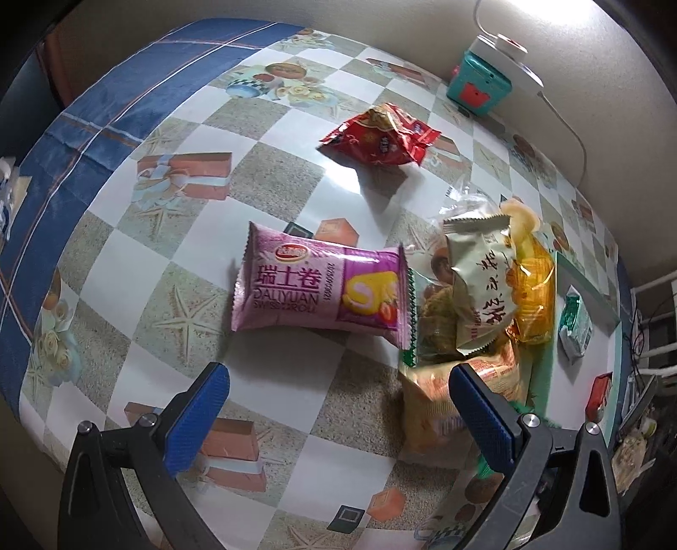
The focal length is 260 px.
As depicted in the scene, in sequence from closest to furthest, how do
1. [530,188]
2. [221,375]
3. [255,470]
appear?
[221,375]
[255,470]
[530,188]

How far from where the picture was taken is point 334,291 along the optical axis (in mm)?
136

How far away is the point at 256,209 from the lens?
0.175 m

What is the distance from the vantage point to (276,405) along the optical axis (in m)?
0.147

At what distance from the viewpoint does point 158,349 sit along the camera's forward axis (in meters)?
0.136

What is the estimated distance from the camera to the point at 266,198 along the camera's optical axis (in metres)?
0.179

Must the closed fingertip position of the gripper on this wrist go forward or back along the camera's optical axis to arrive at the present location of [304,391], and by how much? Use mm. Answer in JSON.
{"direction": "forward", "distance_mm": 22}

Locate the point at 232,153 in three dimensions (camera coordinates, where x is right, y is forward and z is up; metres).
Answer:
(-0.087, 0.182, 0.115)

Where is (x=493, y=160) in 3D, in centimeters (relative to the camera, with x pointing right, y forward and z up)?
(20.6, 26.7, 17.2)

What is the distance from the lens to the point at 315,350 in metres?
0.161

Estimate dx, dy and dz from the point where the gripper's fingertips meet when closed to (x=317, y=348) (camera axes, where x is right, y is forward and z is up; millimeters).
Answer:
(-13, 31, -2)

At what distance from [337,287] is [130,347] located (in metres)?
0.145

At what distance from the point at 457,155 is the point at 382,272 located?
209 millimetres

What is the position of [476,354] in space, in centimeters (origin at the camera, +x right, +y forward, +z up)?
(9.6, 15.8, -4.4)

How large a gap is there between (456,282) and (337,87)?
0.844 feet

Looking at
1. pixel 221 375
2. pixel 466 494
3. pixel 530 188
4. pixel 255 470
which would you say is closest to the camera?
pixel 221 375

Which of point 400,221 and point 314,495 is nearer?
point 314,495

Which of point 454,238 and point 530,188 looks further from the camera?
point 530,188

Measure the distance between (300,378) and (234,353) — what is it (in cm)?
4.4

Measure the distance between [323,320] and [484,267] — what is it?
0.349 ft

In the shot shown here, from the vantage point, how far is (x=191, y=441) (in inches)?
2.66

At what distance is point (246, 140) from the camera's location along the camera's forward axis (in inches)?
7.43

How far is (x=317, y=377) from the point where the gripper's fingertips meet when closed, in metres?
0.035

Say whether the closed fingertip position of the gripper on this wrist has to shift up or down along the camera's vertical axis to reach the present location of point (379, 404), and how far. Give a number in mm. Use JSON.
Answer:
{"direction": "down", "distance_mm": 41}

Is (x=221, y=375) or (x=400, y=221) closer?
(x=221, y=375)

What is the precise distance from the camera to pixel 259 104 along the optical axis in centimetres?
20.3

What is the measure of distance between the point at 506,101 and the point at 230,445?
57.9 cm
